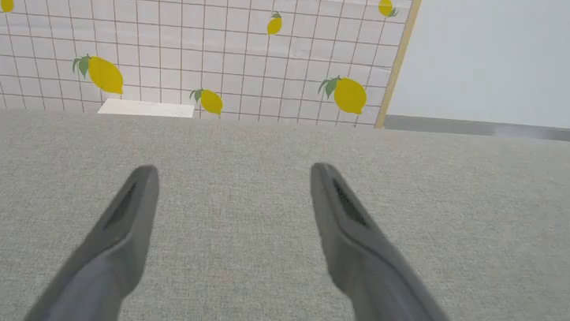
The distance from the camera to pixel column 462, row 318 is 0.25 m.
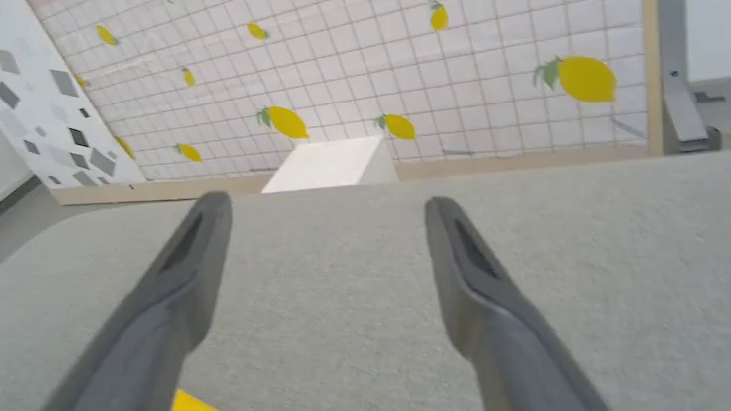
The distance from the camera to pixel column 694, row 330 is 0.26 m.
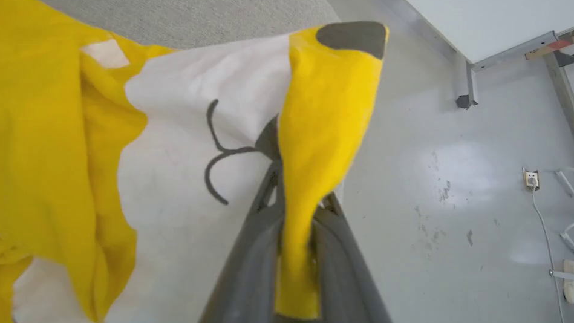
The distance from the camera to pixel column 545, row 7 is 1.00 m.
